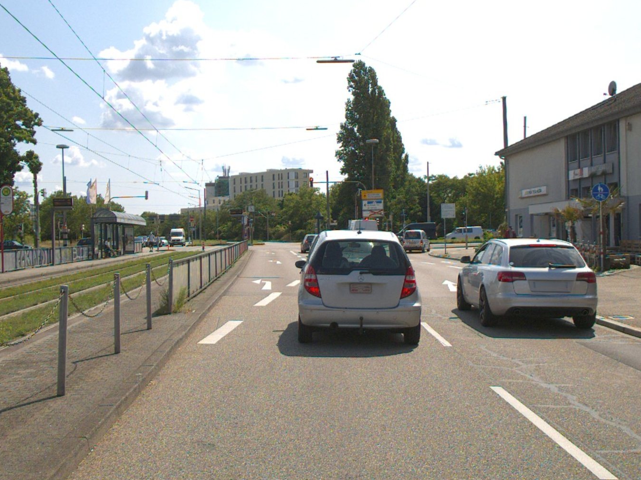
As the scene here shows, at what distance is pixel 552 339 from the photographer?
1166 centimetres

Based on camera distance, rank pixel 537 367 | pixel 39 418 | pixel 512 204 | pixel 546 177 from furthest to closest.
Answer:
pixel 512 204
pixel 546 177
pixel 537 367
pixel 39 418

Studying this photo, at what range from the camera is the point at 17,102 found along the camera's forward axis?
179 feet

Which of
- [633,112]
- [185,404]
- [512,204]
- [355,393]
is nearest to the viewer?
[185,404]

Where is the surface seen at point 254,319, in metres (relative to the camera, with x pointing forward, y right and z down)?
(14.04, -1.20, 1.38)

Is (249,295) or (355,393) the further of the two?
(249,295)

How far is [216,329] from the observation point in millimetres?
12535

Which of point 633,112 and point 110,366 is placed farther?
point 633,112

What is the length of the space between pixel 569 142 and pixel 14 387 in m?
41.2

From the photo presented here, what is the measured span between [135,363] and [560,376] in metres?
4.68

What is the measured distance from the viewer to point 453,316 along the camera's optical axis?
48.7 ft

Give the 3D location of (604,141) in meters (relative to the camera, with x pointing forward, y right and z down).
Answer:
(39.61, 14.40, -4.75)

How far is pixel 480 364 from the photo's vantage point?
9668 millimetres

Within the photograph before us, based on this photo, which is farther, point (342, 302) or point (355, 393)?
point (342, 302)

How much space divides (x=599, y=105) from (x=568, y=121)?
2253mm

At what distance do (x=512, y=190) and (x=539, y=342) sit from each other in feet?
145

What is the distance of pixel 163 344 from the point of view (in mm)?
9904

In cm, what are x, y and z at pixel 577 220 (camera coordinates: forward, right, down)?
(3871, 1274, -90)

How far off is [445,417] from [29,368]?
15.0 ft

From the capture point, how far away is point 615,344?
1100cm

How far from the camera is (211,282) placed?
2137cm

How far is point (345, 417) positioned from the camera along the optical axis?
6456 mm

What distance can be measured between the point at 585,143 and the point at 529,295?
33.0m
